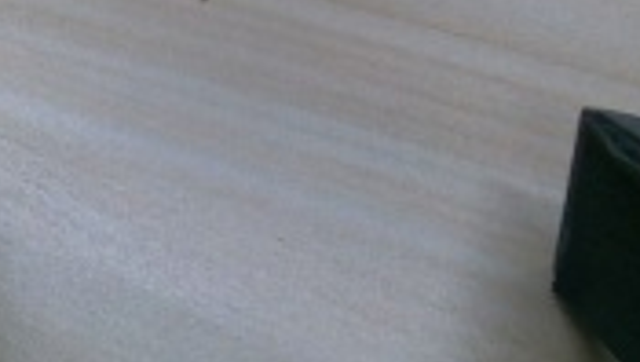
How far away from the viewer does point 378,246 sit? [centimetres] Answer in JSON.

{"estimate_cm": 11}

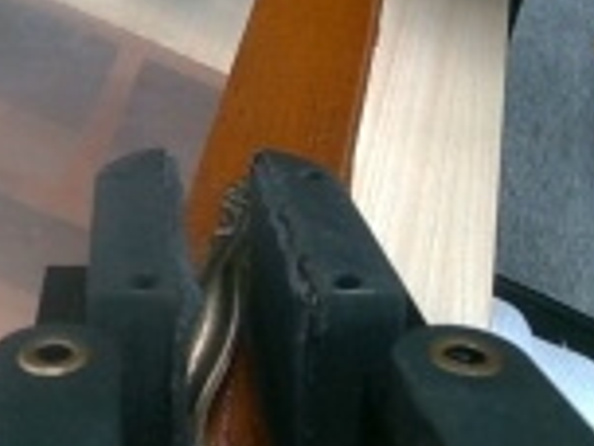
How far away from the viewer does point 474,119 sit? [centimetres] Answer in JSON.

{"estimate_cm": 39}

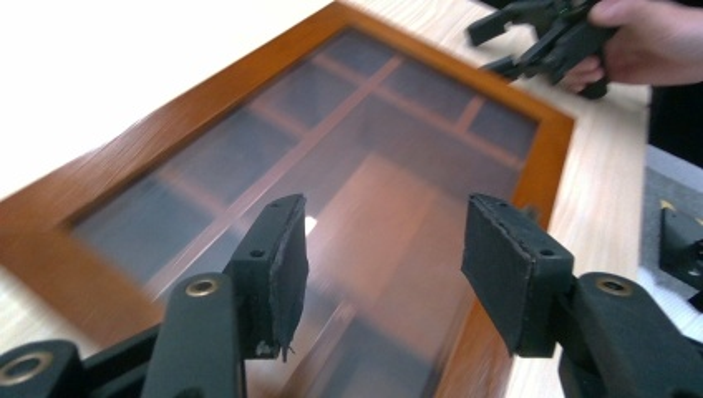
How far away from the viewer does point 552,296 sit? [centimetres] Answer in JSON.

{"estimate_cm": 7}

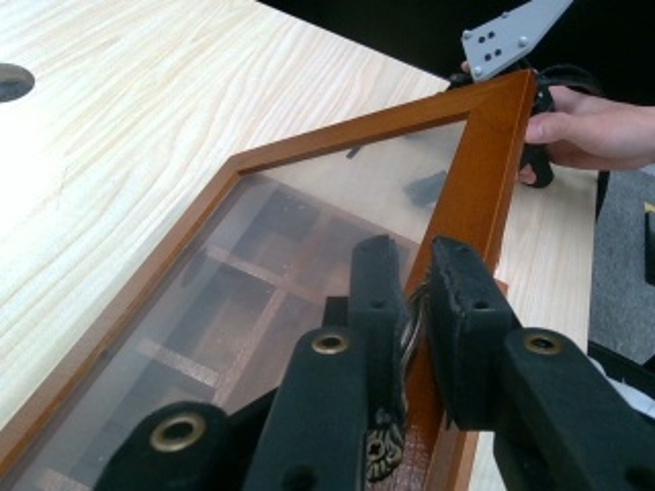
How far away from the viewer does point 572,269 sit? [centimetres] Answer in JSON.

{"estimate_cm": 38}

